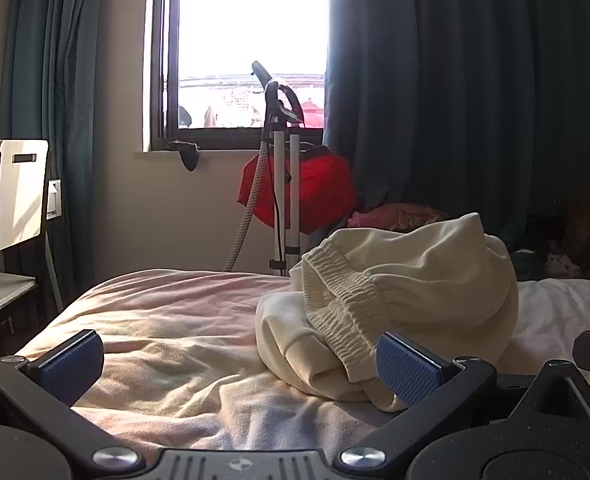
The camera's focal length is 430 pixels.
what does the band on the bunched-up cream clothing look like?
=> it has a ribbed, gathered texture like elastic.
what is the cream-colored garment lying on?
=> it's lying on a bed covered with a pale sheet.
So which is further, the spot at 373,249 or the spot at 399,145?
=> The spot at 399,145
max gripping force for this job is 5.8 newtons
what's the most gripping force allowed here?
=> the gripping force can go up to 5.8 newtons.
Next: the chair seen at 11,235 or the spot at 28,331, which is closer to the camera?
=> The chair seen at 11,235
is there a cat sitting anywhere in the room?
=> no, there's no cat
